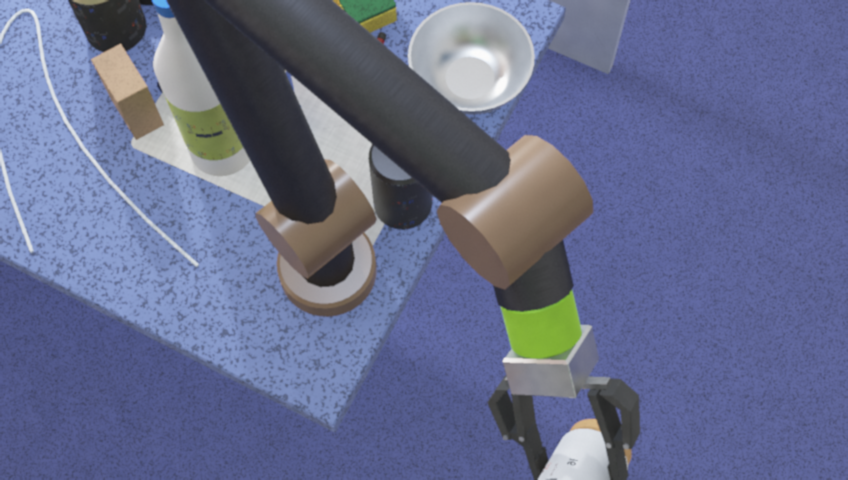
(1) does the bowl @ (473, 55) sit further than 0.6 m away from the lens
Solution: yes
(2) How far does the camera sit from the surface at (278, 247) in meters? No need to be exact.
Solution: I'd say 1.2 m.
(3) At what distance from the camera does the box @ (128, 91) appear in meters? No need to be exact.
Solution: That's 1.3 m.
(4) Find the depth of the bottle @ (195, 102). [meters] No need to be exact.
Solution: 1.2 m or so.
